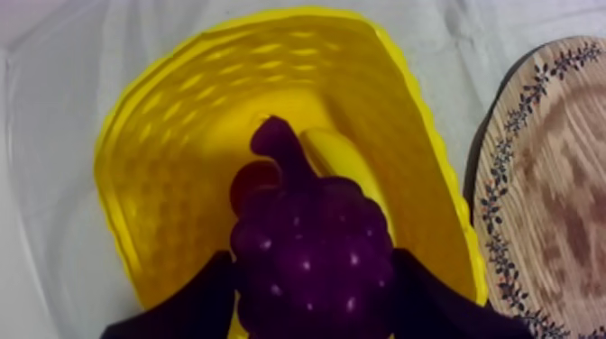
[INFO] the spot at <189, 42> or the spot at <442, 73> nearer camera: the spot at <189, 42>
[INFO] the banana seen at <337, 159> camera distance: 24.8 centimetres
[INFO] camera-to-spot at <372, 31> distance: 17.0 centimetres
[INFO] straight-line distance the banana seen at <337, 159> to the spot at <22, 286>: 38.2 centimetres
